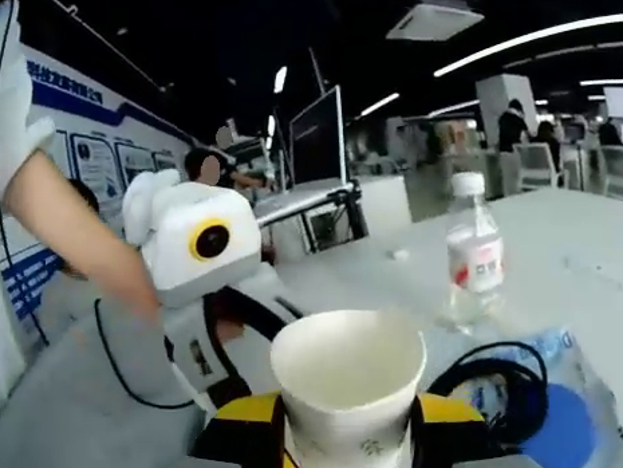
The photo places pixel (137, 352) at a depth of 29 centimeters.
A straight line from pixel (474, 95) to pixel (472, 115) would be 42 centimeters long.
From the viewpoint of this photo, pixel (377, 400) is 8 centimeters away.
